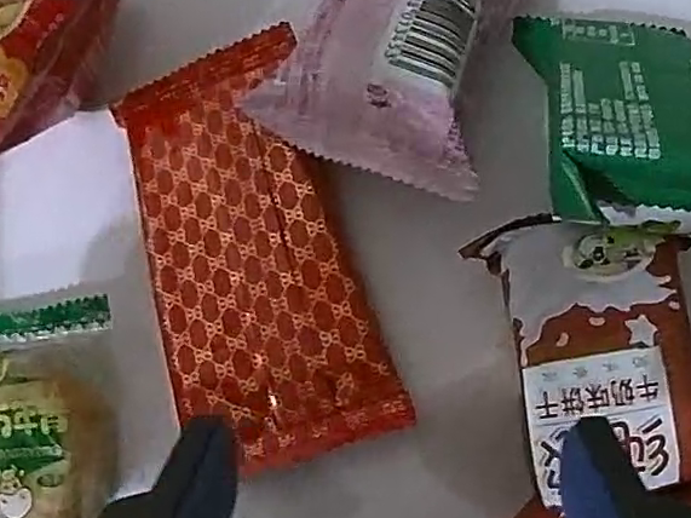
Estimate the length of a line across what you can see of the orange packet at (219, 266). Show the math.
Actual size ≈ 5.3 cm
Endpoints: (151, 289), (339, 228)
Size in pixels = √((339 − 151)² + (289 − 228)²) = 198 px
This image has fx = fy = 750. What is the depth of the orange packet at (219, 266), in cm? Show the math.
Depth = focal length × actual size / size in pixels = 750 × 5.3 / 198 = 20.1 cm
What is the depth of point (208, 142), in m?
0.201
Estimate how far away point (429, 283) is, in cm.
19.2
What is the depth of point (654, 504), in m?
0.088
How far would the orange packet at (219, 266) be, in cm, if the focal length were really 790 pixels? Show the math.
Depth = focal length × actual size / size in pixels = 790 × 5.3 / 198 = 21.1 cm
